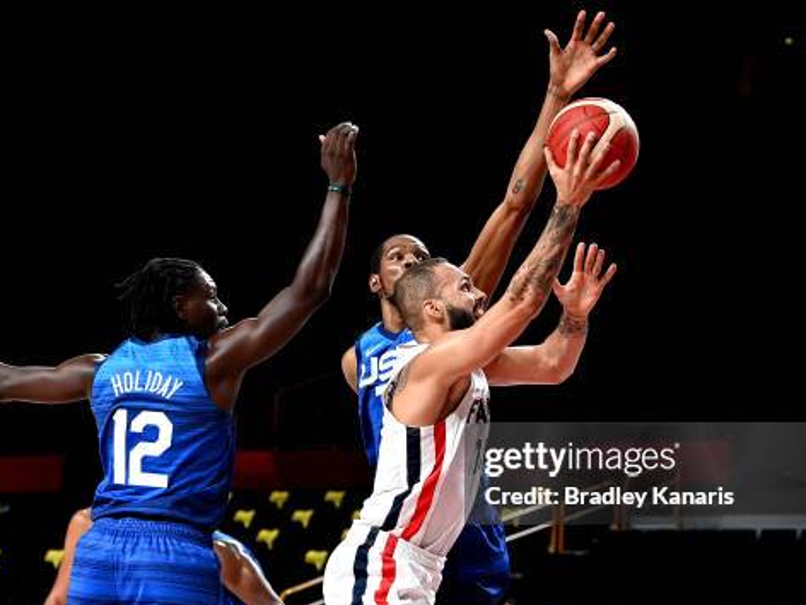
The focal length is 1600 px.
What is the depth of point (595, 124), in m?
4.93
